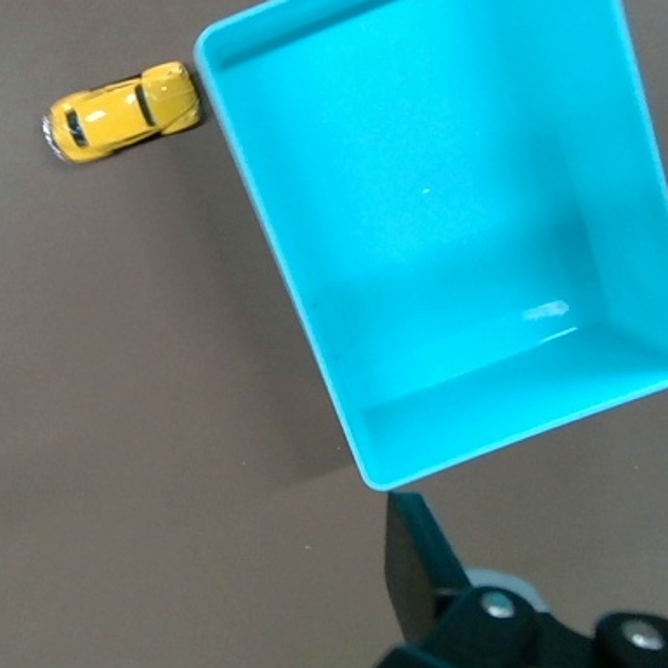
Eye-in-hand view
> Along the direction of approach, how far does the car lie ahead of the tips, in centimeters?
~33.1 cm
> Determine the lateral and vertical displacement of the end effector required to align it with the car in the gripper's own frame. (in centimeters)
7.0 cm left, then 13.0 cm up
